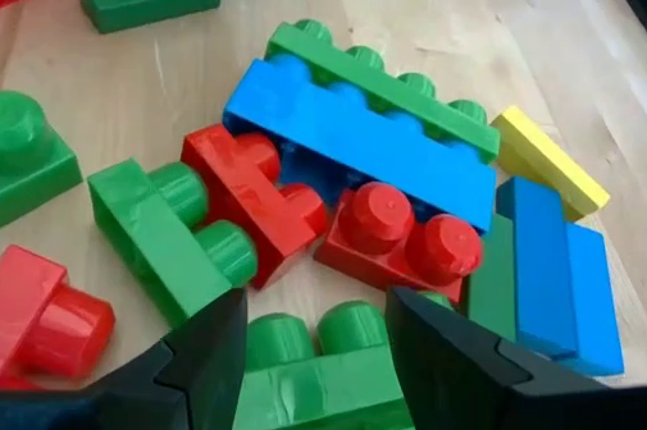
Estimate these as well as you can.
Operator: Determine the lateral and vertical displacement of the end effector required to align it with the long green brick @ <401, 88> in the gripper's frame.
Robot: Right 52 millimeters, then up 51 millimeters.
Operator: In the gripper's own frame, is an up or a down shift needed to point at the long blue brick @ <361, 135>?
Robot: Up.
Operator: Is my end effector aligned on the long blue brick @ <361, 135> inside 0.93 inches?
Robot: No.
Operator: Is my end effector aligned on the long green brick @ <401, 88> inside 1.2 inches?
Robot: No.
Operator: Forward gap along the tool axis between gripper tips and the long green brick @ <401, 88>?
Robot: Approx. 126 millimeters.
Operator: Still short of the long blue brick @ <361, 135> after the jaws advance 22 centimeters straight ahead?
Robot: No.
